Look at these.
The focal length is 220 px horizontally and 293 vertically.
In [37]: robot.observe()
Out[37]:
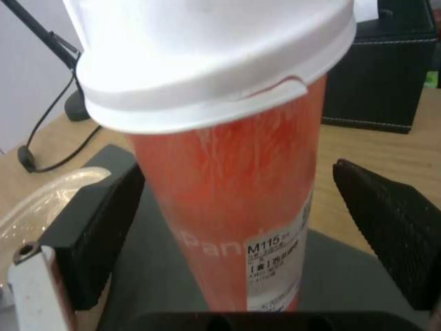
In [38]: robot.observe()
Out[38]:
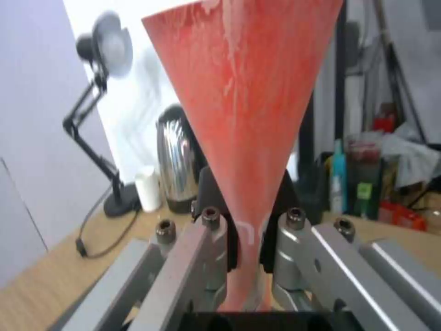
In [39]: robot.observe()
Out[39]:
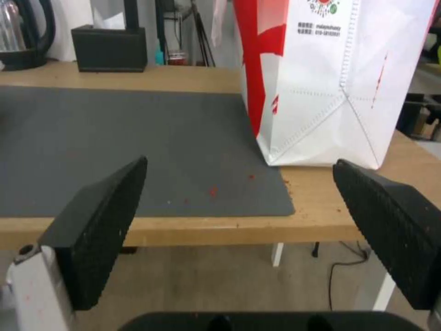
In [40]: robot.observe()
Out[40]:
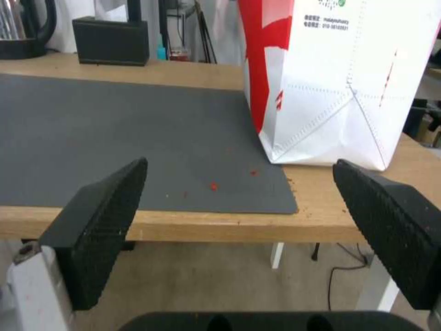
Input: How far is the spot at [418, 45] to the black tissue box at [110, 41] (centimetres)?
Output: I'd say 74.6 centimetres.
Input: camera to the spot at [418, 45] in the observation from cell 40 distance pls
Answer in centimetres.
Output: Roughly 27.9 centimetres.
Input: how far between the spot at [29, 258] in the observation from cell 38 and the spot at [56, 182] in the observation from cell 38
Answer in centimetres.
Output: Around 26.1 centimetres.
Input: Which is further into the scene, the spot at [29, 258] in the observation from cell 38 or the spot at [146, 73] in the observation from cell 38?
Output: That would be the spot at [29, 258] in the observation from cell 38.
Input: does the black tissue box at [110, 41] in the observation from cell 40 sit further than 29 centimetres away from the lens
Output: yes
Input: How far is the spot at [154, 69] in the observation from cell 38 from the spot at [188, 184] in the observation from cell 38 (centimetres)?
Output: Approximately 32.1 centimetres.
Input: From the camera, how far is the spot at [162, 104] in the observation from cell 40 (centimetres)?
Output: It's roughly 50.5 centimetres from the lens.
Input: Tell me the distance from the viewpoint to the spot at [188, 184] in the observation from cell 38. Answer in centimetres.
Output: I'd say 58.8 centimetres.
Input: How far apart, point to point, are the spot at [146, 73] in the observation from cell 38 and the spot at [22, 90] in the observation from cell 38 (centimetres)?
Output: About 52.2 centimetres, straight-line.
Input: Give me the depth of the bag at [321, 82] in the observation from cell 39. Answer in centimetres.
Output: About 30.7 centimetres from the camera.
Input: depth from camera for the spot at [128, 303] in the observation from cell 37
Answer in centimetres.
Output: The depth is 20.4 centimetres.
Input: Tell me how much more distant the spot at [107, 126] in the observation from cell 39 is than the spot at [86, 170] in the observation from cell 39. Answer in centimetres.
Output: About 11.0 centimetres.
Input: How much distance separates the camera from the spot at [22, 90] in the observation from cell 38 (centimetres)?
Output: I'd say 83.9 centimetres.
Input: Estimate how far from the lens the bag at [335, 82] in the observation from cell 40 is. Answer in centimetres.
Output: It's roughly 29.8 centimetres from the lens.
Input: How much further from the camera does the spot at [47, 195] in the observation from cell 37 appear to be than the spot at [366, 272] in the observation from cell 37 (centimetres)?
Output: The spot at [47, 195] in the observation from cell 37 is farther by 5.0 centimetres.
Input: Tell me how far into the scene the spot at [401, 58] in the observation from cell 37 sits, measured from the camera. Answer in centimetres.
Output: 23.7 centimetres, roughly.
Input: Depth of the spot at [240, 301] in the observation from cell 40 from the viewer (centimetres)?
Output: About 108.2 centimetres.
